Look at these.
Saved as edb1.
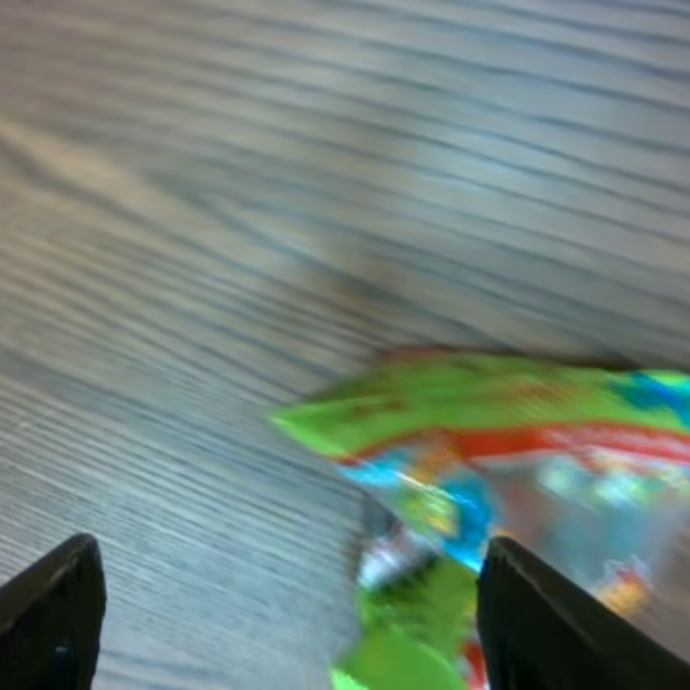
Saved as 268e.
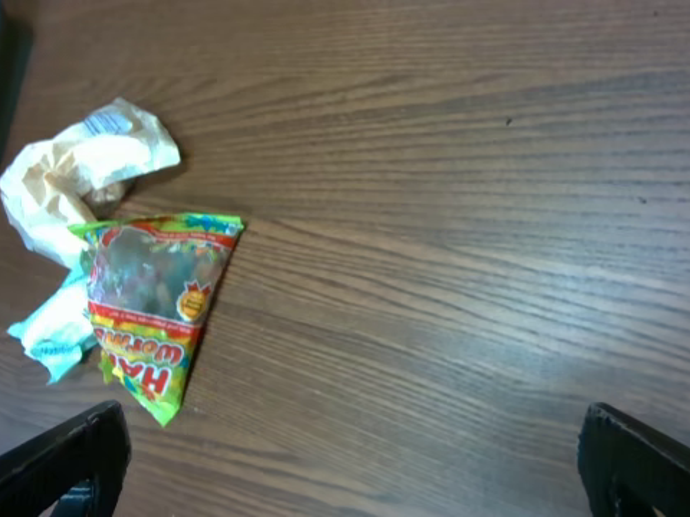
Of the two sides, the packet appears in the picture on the left.
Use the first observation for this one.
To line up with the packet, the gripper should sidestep right.
